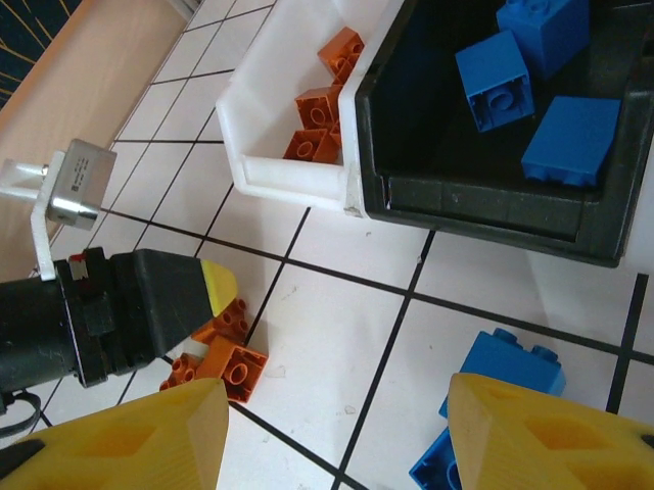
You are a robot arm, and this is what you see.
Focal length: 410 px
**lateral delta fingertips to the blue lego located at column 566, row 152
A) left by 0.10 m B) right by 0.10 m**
B

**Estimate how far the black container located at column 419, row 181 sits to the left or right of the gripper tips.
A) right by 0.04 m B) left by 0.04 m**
A

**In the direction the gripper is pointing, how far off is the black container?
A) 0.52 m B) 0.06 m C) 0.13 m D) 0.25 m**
C

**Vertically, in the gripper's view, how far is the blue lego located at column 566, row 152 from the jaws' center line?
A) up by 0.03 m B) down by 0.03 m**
A

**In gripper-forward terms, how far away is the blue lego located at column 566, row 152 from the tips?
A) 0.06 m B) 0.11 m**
B

